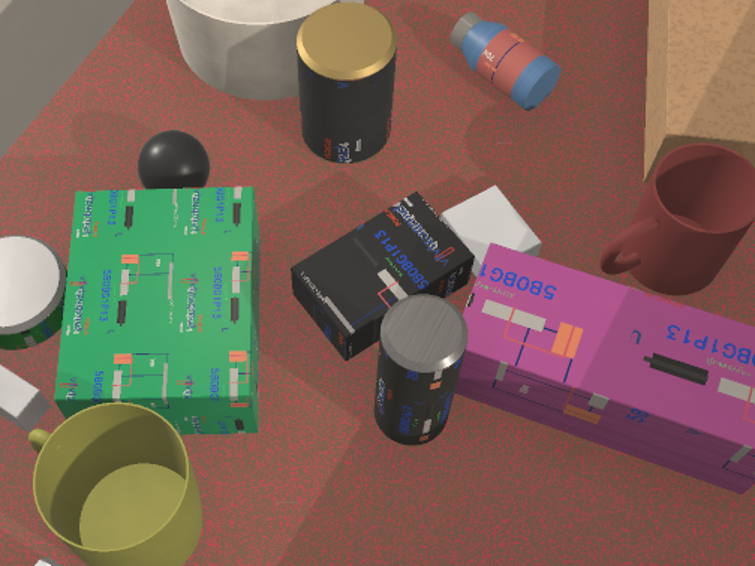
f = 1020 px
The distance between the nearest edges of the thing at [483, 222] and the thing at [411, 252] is 8 mm.
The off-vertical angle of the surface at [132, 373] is 90 degrees.
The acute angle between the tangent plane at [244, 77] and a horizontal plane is 86 degrees.
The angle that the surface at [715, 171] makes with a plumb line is 0 degrees.
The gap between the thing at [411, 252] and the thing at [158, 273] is 26 mm.
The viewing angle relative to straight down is 30 degrees.
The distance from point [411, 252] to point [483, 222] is 71 mm.
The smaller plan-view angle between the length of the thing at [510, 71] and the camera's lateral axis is 46 degrees.
